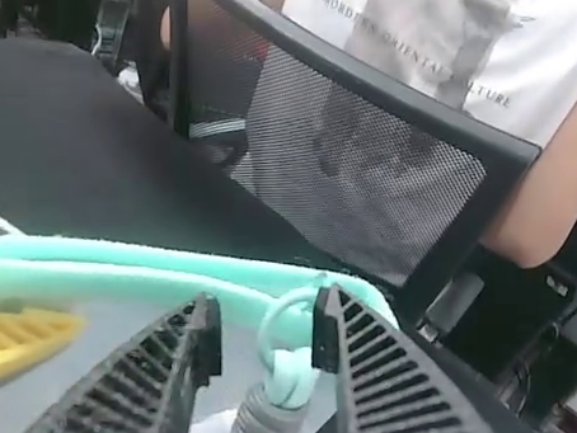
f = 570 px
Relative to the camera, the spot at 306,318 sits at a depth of 6 inches.
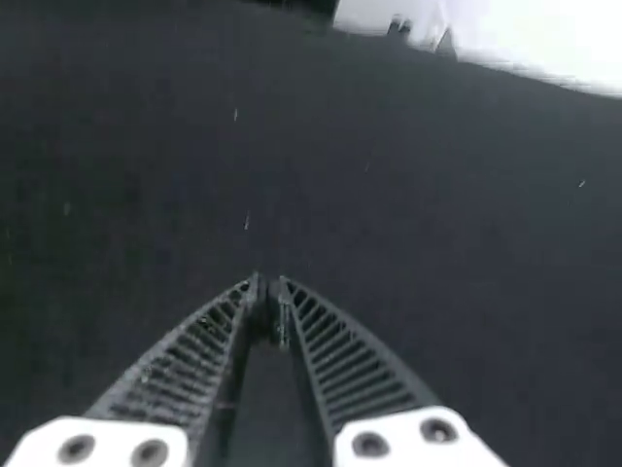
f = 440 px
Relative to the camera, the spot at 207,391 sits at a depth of 4 inches.
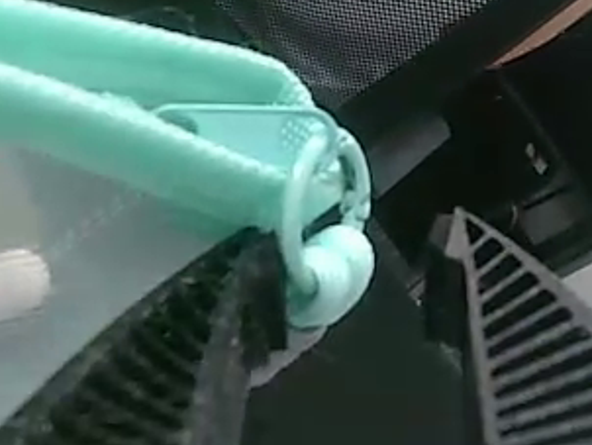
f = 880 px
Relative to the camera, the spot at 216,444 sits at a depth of 4 inches.
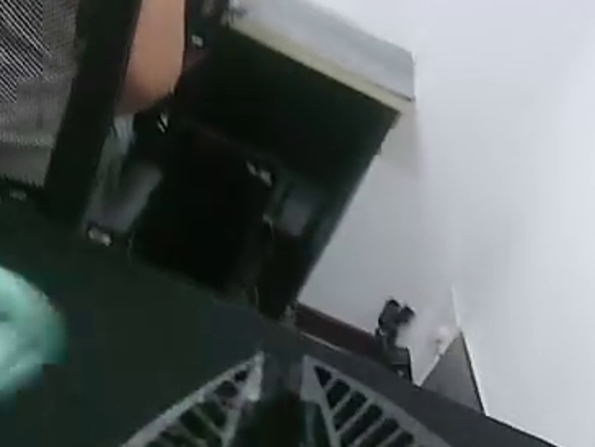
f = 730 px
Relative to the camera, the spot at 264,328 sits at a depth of 20 inches.
